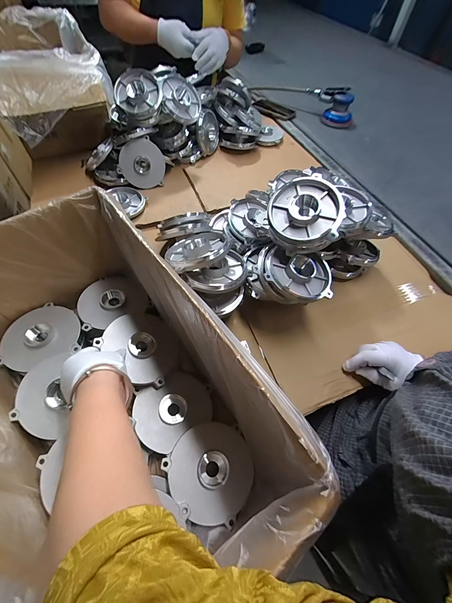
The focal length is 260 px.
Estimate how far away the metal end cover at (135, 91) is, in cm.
63.3
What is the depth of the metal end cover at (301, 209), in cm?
43.0
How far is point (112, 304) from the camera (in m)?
0.449
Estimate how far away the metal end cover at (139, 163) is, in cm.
69.4
